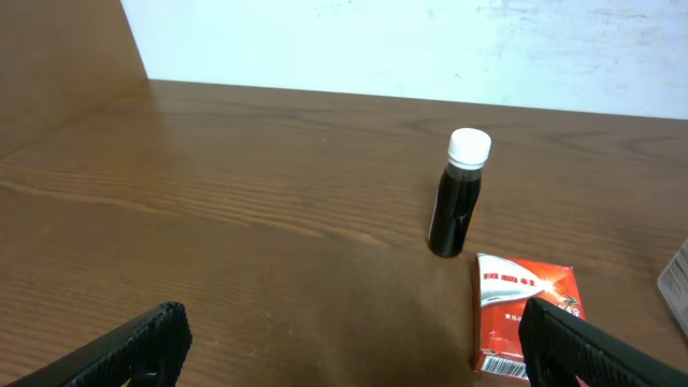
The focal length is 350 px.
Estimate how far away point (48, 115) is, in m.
0.512
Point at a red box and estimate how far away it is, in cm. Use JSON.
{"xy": [512, 280], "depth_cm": 25.7}
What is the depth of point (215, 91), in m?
0.624
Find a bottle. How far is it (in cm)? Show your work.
Location: (469, 143)
Endpoints: (438, 188), (477, 197)
Apparent size = √((477 - 438)² + (197 - 188)²) = 40 px
True size ≈ 3.1 cm
Distance from the camera = focal length × true size / apparent size = 350 × 3.1 / 40 = 27.1 cm
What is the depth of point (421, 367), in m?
0.239
